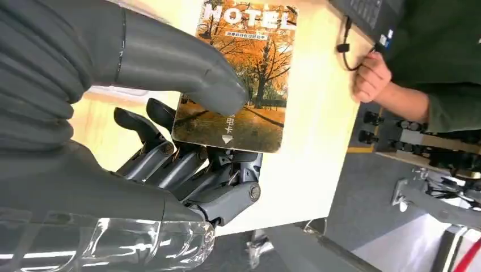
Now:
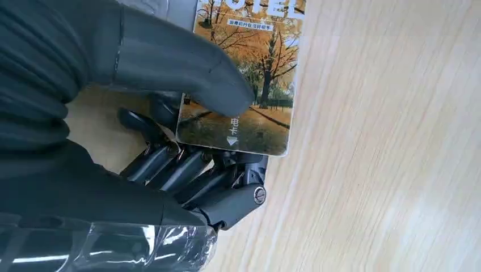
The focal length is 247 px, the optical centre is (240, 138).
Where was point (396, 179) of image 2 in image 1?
hidden
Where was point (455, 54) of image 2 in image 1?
hidden
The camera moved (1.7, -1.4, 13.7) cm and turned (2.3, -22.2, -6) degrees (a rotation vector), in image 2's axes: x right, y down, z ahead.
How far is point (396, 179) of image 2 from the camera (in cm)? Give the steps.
Same point in image 1: hidden, so can't triangulate
Estimated depth ~ 20.2 cm
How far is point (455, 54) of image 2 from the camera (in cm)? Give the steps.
Same point in image 1: hidden, so can't triangulate
Estimated depth ~ 18.4 cm
